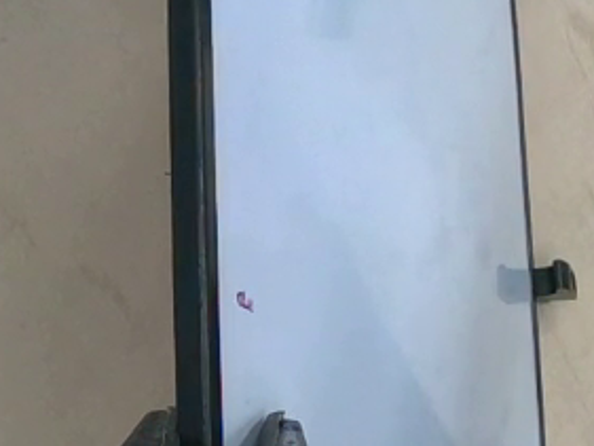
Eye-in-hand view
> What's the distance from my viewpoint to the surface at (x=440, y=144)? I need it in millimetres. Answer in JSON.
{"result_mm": 269}
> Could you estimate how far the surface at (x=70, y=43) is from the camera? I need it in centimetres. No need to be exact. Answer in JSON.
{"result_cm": 36}
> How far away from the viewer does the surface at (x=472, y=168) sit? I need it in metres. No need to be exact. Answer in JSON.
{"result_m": 0.30}
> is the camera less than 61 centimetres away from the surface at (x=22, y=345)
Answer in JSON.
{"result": true}
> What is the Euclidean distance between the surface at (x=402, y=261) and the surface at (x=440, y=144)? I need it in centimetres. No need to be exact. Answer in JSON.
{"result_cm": 6}
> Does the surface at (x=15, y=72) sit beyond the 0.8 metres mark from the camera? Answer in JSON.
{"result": false}
